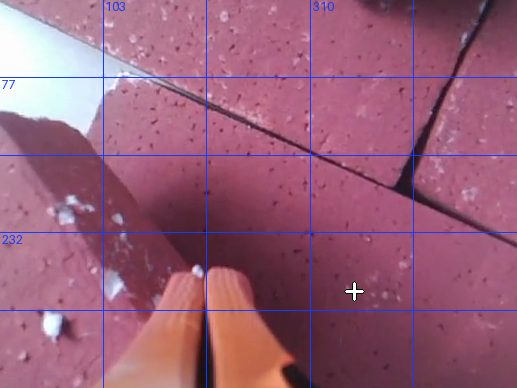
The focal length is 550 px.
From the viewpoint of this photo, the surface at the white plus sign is 197 mm away.
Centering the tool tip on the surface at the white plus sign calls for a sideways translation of 53 mm right.
